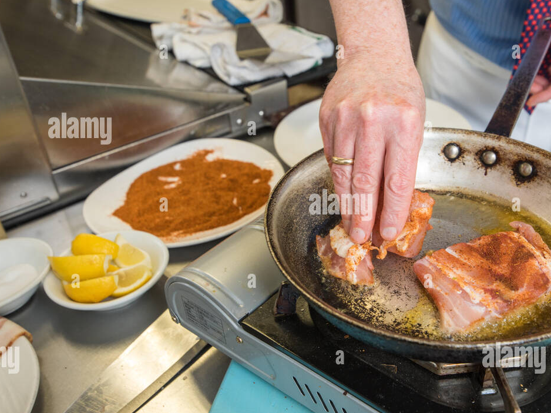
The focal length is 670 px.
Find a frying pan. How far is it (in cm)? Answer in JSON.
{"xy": [463, 216], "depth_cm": 63.1}
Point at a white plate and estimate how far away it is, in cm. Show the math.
Position in the image: (311, 139)
Endpoints: (274, 137), (459, 113)
Size in the image = sqrt((459 - 274)^2 + (137 - 113)^2) = 187 px
Real size: about 22.6 cm
Distance from the camera = focal length * real size / size in the image = 670 * 22.6 / 187 = 81.0 cm
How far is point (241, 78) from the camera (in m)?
0.857
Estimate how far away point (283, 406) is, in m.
0.558
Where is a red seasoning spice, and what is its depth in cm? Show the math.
Position in the image: (195, 195)
Endpoints: (114, 212), (271, 177)
Size in the image = sqrt((271 - 114)^2 + (212 - 177)^2) = 161 px
Real size: about 17.8 cm
Distance from the camera = focal length * real size / size in the image = 670 * 17.8 / 161 = 74.1 cm
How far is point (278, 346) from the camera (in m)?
0.528
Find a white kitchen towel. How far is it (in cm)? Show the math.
Position in the image: (221, 39)
Endpoints: (153, 37), (333, 48)
Size in the image = sqrt((333 - 153)^2 + (48 - 37)^2) = 180 px
Real size: about 24.6 cm
Distance from the camera = focal length * real size / size in the image = 670 * 24.6 / 180 = 91.6 cm
